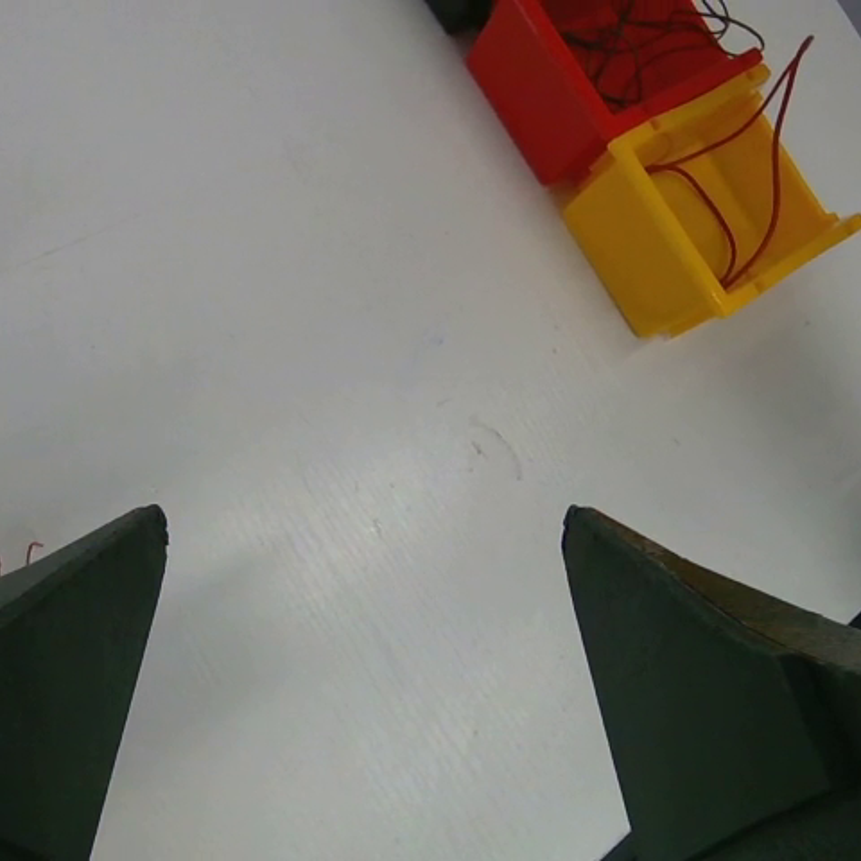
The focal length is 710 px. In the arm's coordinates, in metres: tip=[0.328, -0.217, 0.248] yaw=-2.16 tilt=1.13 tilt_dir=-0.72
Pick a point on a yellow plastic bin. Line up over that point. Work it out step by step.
Yellow plastic bin: pixel (659, 246)
Spot straight below the gripper: (247, 568)
Error right in the image ≈ 0.221 m
Error up in the image ≈ 0.182 m
Image right, in the arm's axes = (cos(yaw), sin(yaw)) = (cos(-2.16), sin(-2.16)) = (-0.556, -0.831)
Image up, in the arm's axes = (-sin(yaw), cos(yaw)) = (0.831, -0.556)
Move = error right * image right + error up * image up = 0.221 * (-0.556, -0.831) + 0.182 * (0.831, -0.556) = (0.028, -0.285) m
Target = tip + move = (0.328, -0.217) + (0.028, -0.285) = (0.356, -0.502) m
Length of the move = sqrt(0.028^2 + (-0.285)^2) = 0.286 m
Lined up to begin with (within 0.02 m)? 0.286 >= 0.02, so no
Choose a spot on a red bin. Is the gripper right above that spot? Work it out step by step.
Red bin: pixel (567, 88)
Spot straight below the gripper: (247, 568)
Error right in the image ≈ 0.163 m
Error up in the image ≈ 0.269 m
Image right, in the arm's axes = (cos(yaw), sin(yaw)) = (cos(-2.16), sin(-2.16)) = (-0.556, -0.831)
Image up, in the arm's axes = (-sin(yaw), cos(yaw)) = (0.831, -0.556)
Move = error right * image right + error up * image up = 0.163 * (-0.556, -0.831) + 0.269 * (0.831, -0.556) = (0.133, -0.285) m
Target = tip + move = (0.328, -0.217) + (0.133, -0.285) = (0.461, -0.502) m
Length of the move = sqrt(0.133^2 + (-0.285)^2) = 0.315 m
Lined up (within 0.02 m)? 0.315 >= 0.02, so no
